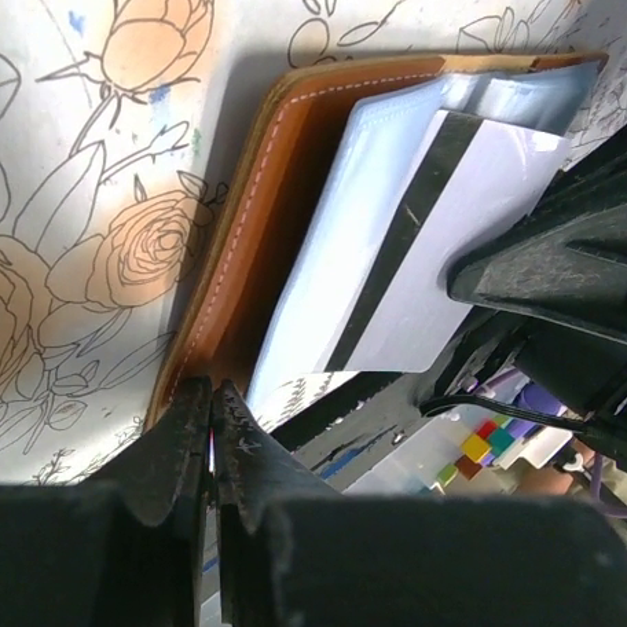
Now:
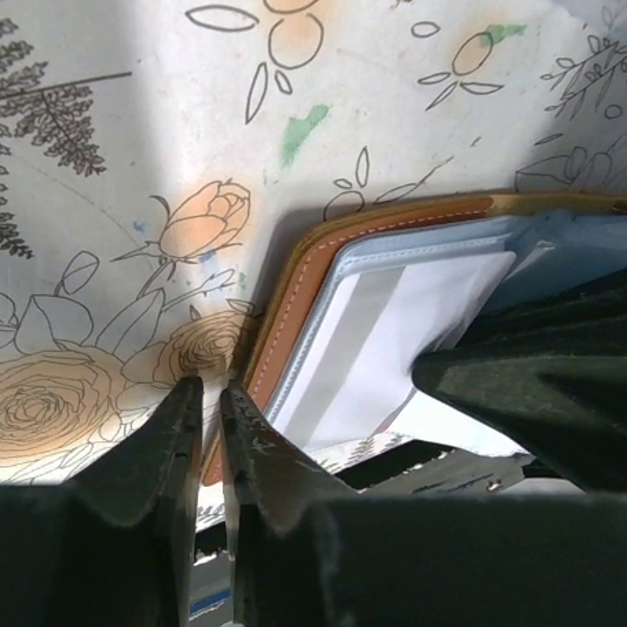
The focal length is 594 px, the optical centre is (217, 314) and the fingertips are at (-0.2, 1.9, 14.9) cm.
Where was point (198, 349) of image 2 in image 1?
[141, 251]
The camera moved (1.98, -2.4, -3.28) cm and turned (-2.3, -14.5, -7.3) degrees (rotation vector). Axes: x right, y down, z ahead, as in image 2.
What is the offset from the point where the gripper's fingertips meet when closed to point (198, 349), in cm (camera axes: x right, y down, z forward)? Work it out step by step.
Match in image 1: (141, 251)
Lens distortion: small
With the camera's turn undone = (141, 251) rotated by (2.3, 14.5, 7.3) degrees = (302, 227)
Disparity in y = 227 − 349 = -122 px
Pixels from centre = 227 − 314 = -87 px
Depth = (focal length × move down − pixels from centre × move ahead) / disparity = (594 × (-2.4) − (-87) × (-3.28)) / (-122) = (-1425.6 − 285.36) / (-122) = -1710.96 / (-122) = 14.0 cm
Right of the camera = (x − centre x) × depth / focal length = (198 − 217) × 14.0 / 594 = -0.4 cm
Down from the camera = (y − centre y) × depth / focal length = (349 − 314) × 14.0 / 594 = 0.8 cm
From the fingertips = (right, down, depth) − fingertips = (-0.4, 0.8, 14.0) − (-0.2, 1.9, 14.9) = (-0.2, -1.1, -0.9) cm
Between the fingers? maybe
